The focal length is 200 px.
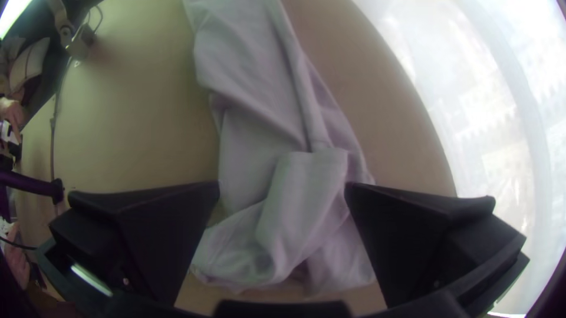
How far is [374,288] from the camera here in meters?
0.21

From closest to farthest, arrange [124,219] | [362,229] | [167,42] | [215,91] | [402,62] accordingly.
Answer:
[124,219] < [362,229] < [215,91] < [167,42] < [402,62]

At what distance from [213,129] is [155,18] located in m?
0.31

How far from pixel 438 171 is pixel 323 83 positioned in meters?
0.26

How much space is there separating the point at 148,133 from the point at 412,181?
1.357 feet

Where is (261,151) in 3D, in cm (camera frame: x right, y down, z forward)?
(-2.7, 2.0, 25.1)

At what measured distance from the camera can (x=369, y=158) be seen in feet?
0.90

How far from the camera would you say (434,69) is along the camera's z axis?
0.39 metres

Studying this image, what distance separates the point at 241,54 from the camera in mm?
268

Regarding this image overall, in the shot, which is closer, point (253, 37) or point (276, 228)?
point (276, 228)

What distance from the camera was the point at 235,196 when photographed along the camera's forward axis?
0.773 ft

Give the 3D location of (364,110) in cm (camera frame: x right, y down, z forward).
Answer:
(12.6, -3.9, 29.9)

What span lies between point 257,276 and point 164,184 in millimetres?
172

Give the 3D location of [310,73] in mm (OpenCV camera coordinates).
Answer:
(42, -96, 302)

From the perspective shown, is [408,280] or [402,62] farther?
[402,62]

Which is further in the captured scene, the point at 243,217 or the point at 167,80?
the point at 167,80

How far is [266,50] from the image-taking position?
273mm

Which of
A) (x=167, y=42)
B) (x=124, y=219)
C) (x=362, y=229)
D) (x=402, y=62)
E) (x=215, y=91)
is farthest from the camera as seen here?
(x=402, y=62)

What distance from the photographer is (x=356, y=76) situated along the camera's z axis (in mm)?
318

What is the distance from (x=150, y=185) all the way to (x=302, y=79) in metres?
0.25

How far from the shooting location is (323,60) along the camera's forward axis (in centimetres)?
32.0

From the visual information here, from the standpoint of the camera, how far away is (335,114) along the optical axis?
0.29m

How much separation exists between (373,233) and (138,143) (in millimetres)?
306
